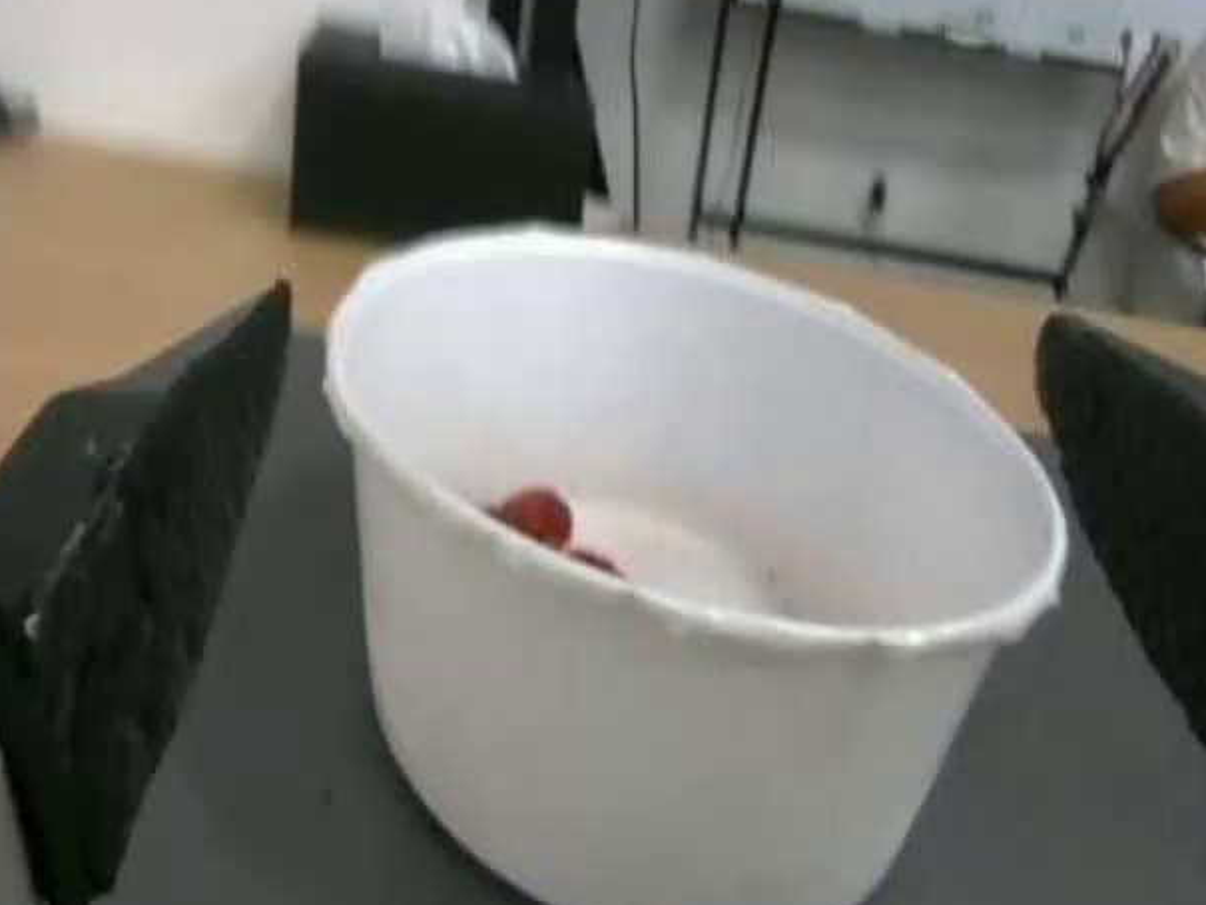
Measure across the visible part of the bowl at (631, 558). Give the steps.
True span ≈ 22.1 cm
Endpoints: (456, 841), (798, 291)
Span in the image = sqrt((798 - 456)^2 + (841 - 291)^2) = 648 px
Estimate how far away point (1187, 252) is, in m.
1.970
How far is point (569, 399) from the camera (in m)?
0.414
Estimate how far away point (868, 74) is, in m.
3.175
